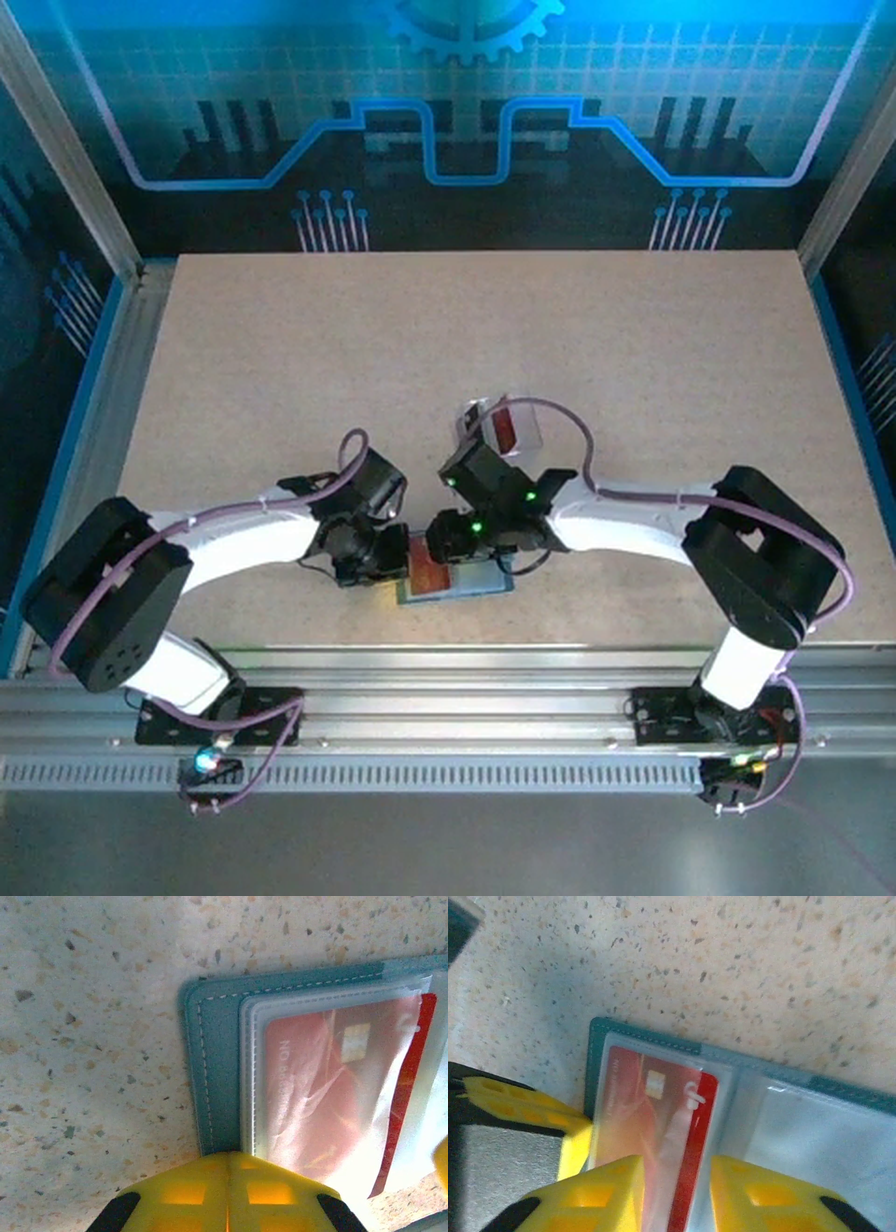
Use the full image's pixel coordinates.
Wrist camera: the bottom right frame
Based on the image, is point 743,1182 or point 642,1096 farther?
point 642,1096

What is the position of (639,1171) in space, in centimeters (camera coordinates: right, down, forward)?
(-1.0, 3.2, 8.3)

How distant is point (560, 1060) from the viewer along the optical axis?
0.504 ft

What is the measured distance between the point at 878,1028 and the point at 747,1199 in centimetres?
6.9

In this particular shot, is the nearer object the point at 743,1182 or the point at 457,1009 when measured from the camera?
the point at 743,1182

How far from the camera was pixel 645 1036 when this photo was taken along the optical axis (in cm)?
12.5

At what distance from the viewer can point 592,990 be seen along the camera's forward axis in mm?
137

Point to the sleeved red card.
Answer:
[662,1117]

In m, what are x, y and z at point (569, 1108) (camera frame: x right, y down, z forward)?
(-0.054, 0.022, 0.142)

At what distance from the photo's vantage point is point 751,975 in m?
0.102

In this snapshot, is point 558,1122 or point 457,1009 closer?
point 558,1122

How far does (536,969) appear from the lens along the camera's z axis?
0.153 metres

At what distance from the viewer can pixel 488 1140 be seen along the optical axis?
3.43 inches

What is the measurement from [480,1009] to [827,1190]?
8.37 inches

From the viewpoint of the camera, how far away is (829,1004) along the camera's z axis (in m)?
0.092

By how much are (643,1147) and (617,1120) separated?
0.059 ft

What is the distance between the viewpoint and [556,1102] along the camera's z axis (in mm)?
138

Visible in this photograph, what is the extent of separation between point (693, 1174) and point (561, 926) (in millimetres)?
138
